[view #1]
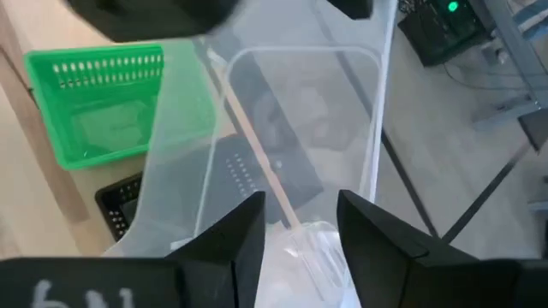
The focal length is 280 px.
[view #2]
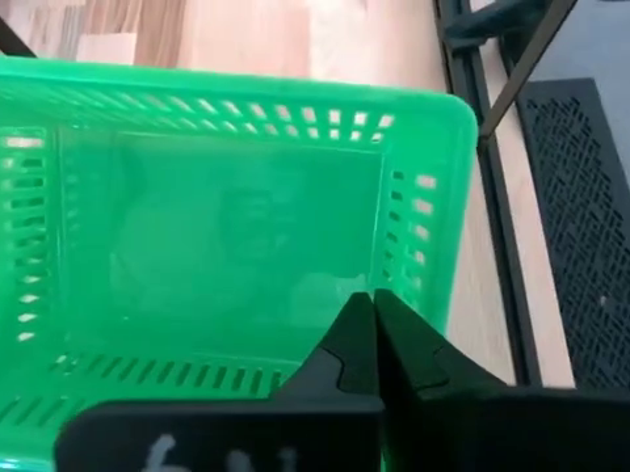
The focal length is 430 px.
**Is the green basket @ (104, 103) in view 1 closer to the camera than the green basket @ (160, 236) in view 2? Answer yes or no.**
no

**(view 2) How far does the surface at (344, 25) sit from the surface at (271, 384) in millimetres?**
267 millimeters

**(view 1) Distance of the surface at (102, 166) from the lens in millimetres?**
335 millimeters

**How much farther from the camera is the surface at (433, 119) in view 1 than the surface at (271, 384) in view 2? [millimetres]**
2110 millimeters

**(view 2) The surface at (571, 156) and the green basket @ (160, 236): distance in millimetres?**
587 millimeters

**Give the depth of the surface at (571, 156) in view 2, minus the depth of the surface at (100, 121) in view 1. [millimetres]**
233 millimeters

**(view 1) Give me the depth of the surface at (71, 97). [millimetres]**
322 millimeters

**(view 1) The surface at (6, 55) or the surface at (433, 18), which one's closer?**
the surface at (6, 55)

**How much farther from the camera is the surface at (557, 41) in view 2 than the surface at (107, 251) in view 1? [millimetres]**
1029 millimeters

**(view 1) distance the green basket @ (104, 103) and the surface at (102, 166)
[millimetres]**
80 millimeters

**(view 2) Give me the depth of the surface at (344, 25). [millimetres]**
316 millimeters

